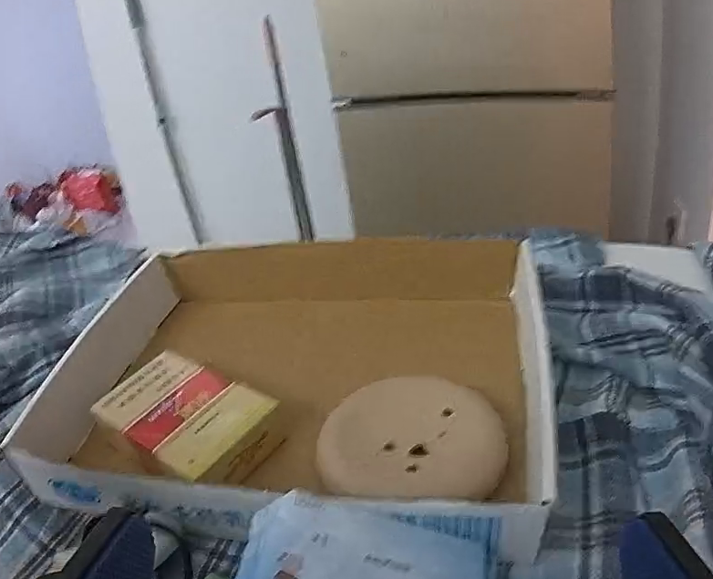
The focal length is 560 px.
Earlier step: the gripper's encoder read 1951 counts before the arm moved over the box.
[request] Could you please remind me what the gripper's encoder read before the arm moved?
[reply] The gripper's encoder read 1951 counts.
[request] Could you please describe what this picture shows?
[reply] A shallow cardboard box on plaid fabric holds a small printed carton and a round object with a few holes, with a two-door fridge-like appliance behind.
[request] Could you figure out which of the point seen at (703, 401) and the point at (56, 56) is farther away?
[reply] The point at (56, 56)
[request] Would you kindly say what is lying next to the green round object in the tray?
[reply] The round object is beige, not green; a small red-and-yellow box is beside it.
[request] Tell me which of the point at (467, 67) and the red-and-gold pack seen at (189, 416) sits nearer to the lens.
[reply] The red-and-gold pack seen at (189, 416)
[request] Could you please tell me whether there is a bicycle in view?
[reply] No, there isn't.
